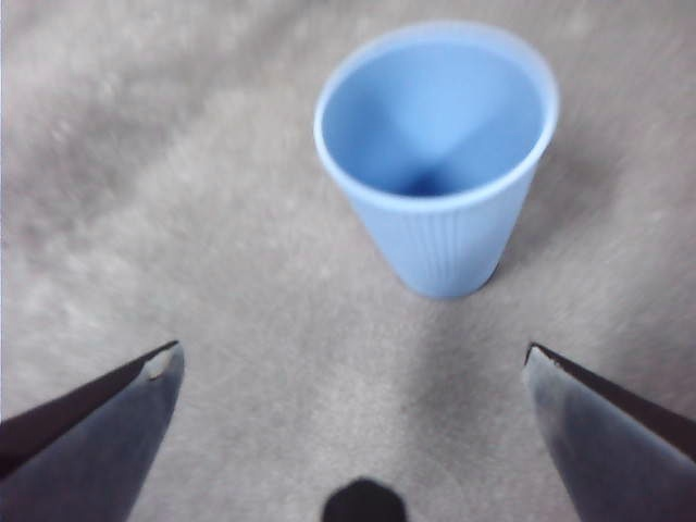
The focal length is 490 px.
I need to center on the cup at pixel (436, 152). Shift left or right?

right

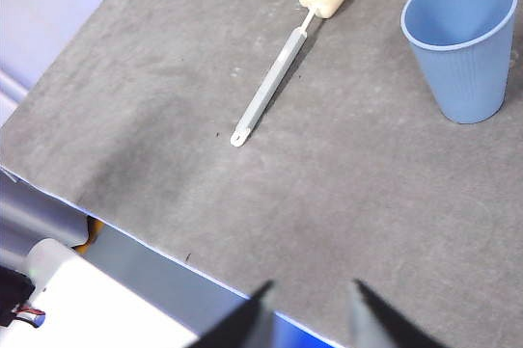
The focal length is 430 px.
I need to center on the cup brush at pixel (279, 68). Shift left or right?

left

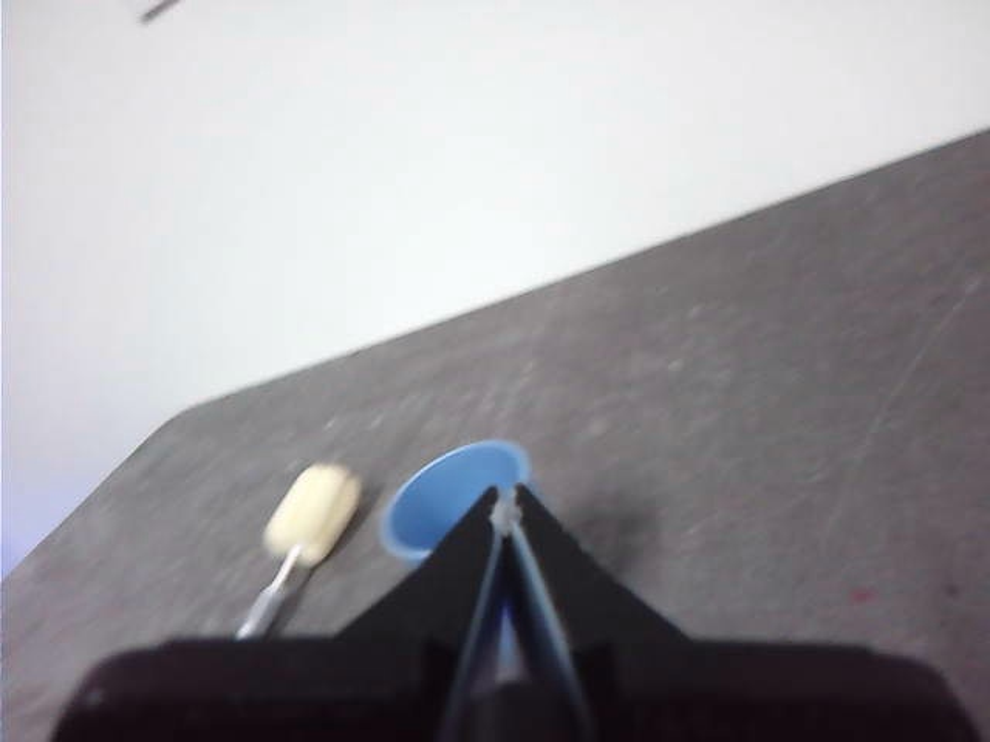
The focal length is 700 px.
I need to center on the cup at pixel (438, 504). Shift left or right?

left

